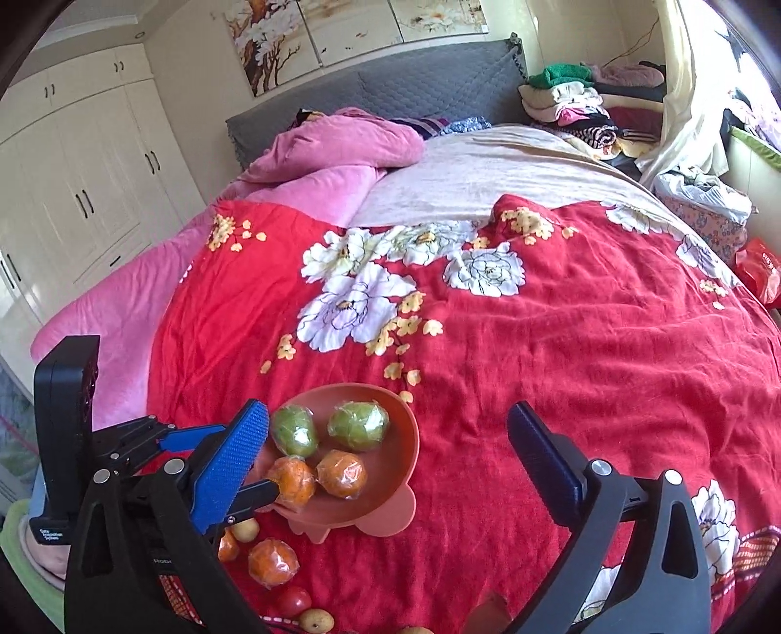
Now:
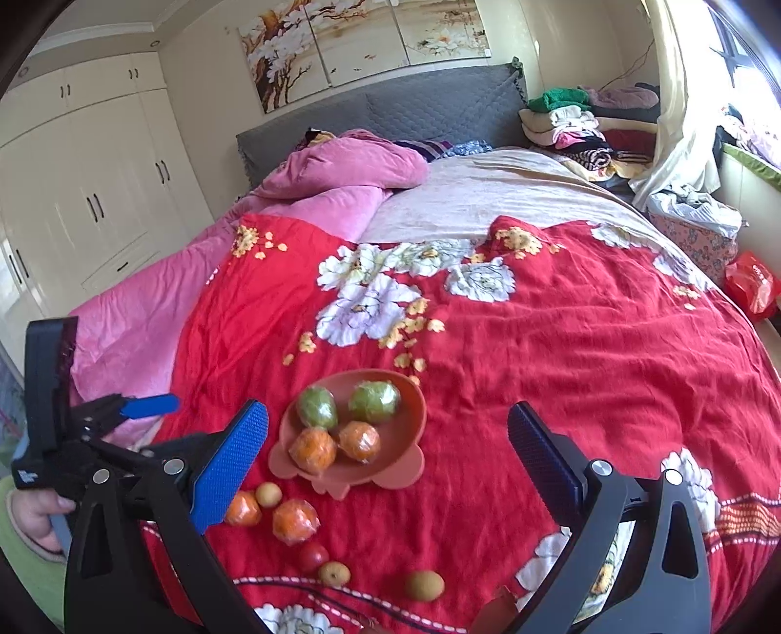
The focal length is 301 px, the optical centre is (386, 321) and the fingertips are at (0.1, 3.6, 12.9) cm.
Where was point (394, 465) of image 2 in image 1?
[379, 509]
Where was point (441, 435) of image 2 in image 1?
[437, 468]
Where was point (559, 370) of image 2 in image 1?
[580, 387]
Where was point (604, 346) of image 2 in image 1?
[632, 355]
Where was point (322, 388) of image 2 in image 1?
[298, 409]
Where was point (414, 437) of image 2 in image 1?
[404, 475]
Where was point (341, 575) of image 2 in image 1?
[323, 625]
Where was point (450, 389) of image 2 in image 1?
[450, 409]
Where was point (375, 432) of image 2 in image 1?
[358, 466]
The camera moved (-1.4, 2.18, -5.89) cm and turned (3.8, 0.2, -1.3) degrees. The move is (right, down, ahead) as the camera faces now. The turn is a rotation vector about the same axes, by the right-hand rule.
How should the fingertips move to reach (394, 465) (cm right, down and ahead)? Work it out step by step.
Match in image 1: (379, 509)
Lens distortion: too large to triangulate
Depth ≈ 22.8 cm
Right of the camera ≈ 0.6 cm
Down from the camera ≈ 12.0 cm
Offset = (right, down, depth) - fingertips = (0.6, 12.0, 22.8) - (0.1, 3.6, 12.9) = (0.5, 8.4, 9.9) cm
Between the fingers? no
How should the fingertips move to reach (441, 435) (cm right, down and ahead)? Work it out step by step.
Match in image 1: (437, 468)
Lens distortion: too large to triangulate
Depth ≈ 25.4 cm
Right of the camera ≈ 4.9 cm
Down from the camera ≈ 10.3 cm
Offset = (right, down, depth) - fingertips = (4.9, 10.3, 25.4) - (0.1, 3.6, 12.9) = (4.8, 6.7, 12.5) cm
Between the fingers? no
